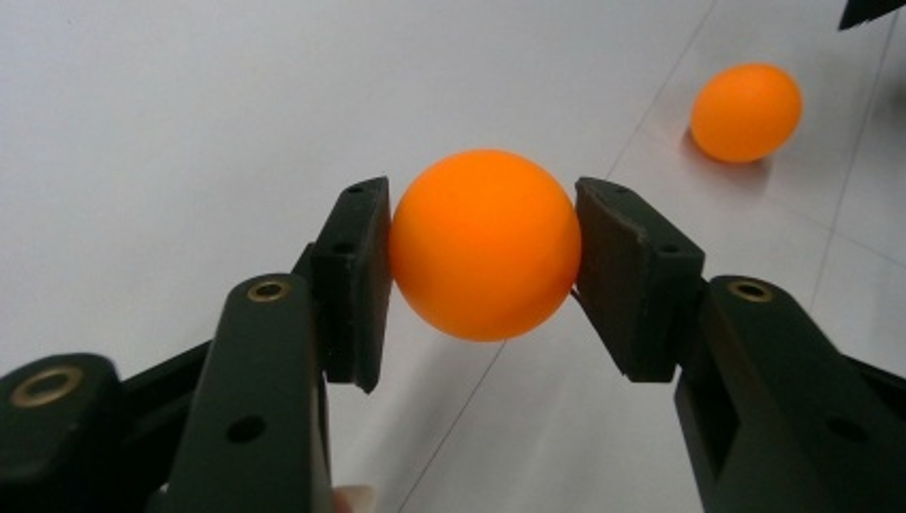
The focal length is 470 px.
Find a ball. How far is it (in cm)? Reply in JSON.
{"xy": [486, 244], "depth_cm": 8.9}
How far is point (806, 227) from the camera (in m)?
0.20
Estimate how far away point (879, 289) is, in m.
0.18
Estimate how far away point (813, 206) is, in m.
0.20
